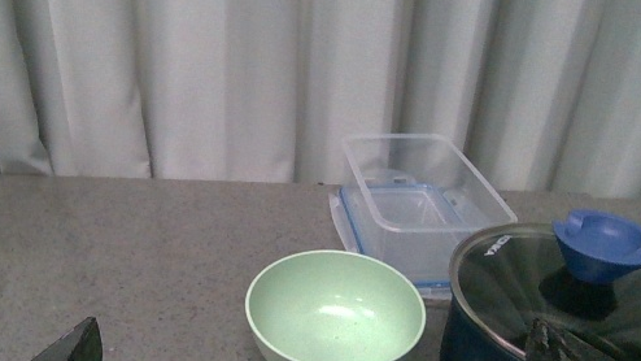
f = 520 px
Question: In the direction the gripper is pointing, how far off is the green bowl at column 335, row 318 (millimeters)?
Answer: 269 millimetres

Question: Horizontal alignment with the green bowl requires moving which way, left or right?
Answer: right

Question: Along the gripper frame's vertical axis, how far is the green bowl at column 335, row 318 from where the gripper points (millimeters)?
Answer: down 235 millimetres

